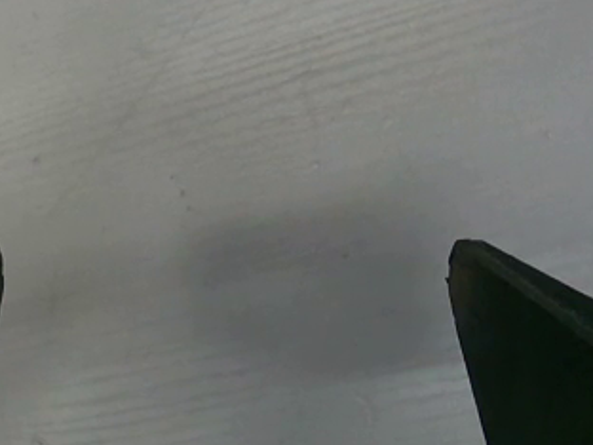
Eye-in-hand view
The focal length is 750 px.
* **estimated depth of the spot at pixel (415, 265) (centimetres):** 20.7
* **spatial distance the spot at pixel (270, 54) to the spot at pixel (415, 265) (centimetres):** 6.9
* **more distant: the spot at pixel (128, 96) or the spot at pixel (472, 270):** spot at pixel (128, 96)
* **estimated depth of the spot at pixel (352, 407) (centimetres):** 21.2
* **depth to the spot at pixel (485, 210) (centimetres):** 20.5
